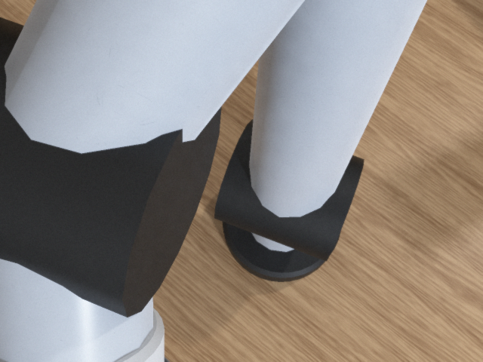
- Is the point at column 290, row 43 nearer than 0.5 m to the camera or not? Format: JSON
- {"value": true}
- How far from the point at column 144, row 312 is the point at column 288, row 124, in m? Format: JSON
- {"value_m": 0.125}
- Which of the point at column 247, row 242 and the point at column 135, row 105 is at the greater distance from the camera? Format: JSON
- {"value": "point at column 247, row 242"}
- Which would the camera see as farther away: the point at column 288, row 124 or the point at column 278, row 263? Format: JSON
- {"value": "point at column 278, row 263"}
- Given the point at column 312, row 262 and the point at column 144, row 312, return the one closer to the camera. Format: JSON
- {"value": "point at column 144, row 312"}
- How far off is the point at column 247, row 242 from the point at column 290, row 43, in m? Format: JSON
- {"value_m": 0.318}
